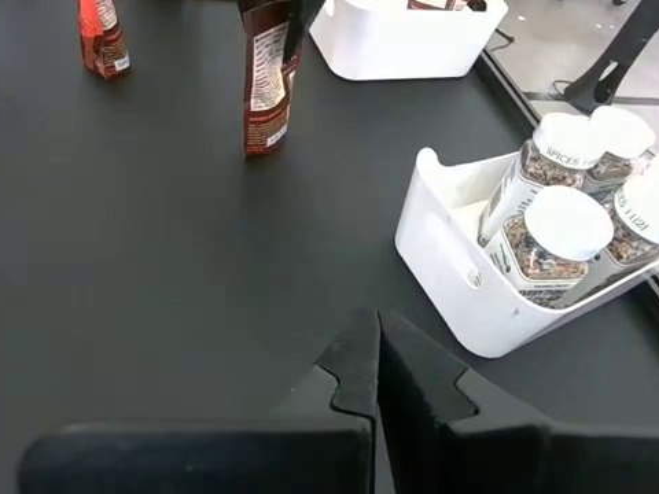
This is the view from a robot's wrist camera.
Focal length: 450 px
Suppose the jar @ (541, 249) and a cup placed at the exact middle of the image trade positions. Which way does the jar travel, right or left?
(A) right (B) left

B

For the slowest grab of the jar, should the gripper parked at the left or right edge of the picture be used?
(A) left (B) right

A

